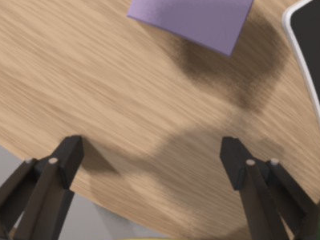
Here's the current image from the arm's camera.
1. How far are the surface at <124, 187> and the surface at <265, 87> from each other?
11.9 centimeters
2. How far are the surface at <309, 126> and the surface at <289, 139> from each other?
2.0 centimeters
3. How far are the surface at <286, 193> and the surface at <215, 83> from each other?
7.5 centimeters
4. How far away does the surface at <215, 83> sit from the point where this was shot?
14.2 centimeters
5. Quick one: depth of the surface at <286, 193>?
10.2 centimeters
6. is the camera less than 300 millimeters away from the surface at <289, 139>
yes
